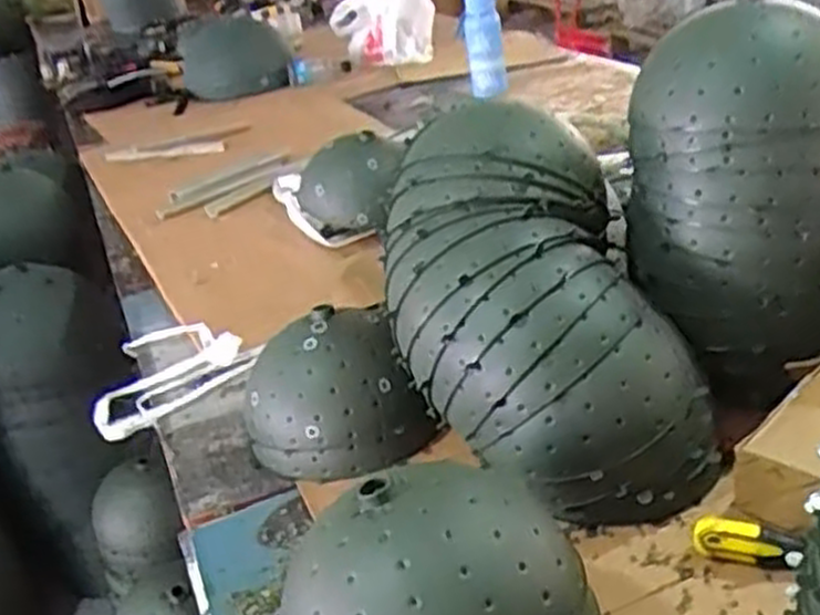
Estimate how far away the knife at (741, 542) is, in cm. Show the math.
Edge pixels: (691, 533), (804, 551)
Actual size across the view ~ 8.9 cm
Apparent size = sqrt((804 - 691)**2 + (551 - 533)**2) = 114 px
Focal length ~ 890 px
Depth = focal length * actual size / apparent size = 890 * 8.9 / 114 = 69.5 cm
